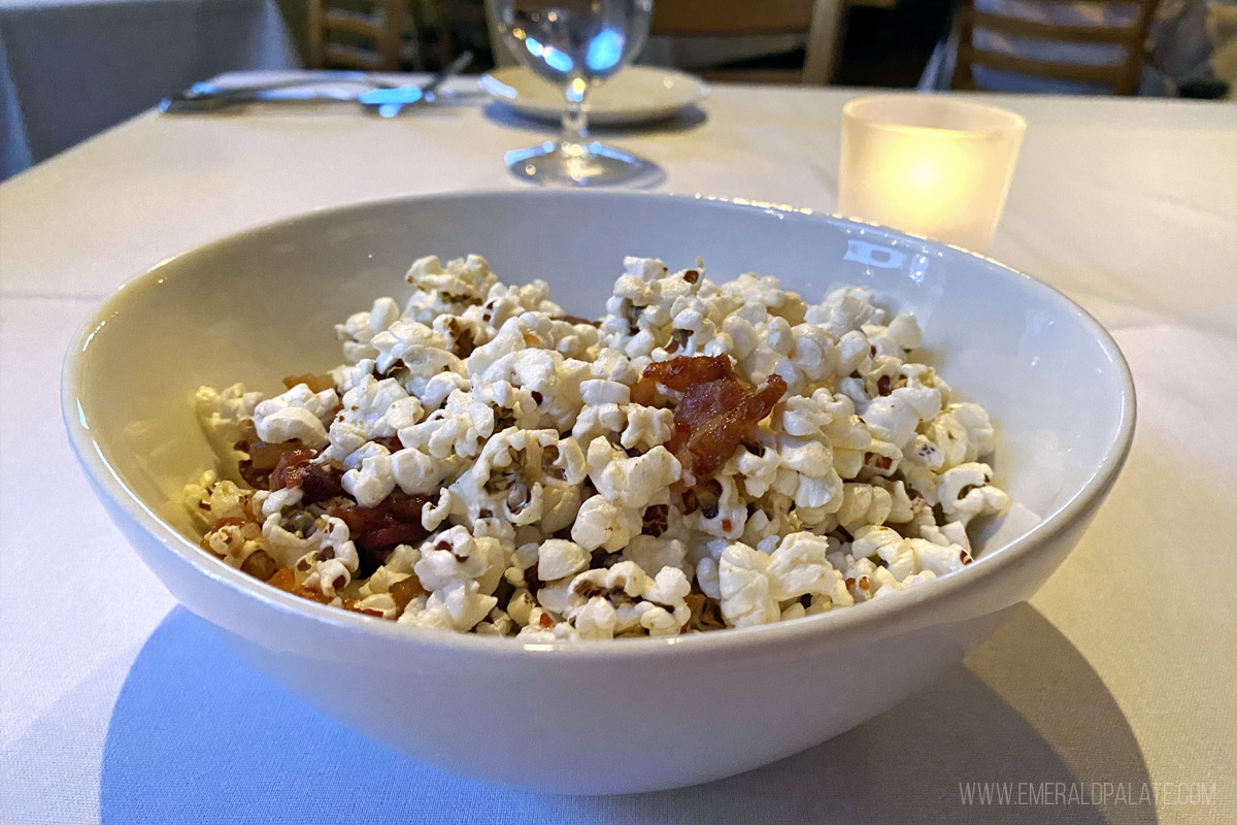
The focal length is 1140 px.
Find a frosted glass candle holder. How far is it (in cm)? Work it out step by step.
Pixel: (929, 165)
Edge pixels: (842, 153), (1010, 177)
Apparent size = sqrt((1010 - 842)**2 + (177 - 153)**2) = 170 px
Physical size ~ 6.5 cm
Depth = focal length * physical size / apparent size = 1140 * 6.5 / 170 = 43.6 cm
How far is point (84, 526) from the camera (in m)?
0.322
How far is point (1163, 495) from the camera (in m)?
0.339
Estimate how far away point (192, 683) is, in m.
0.284
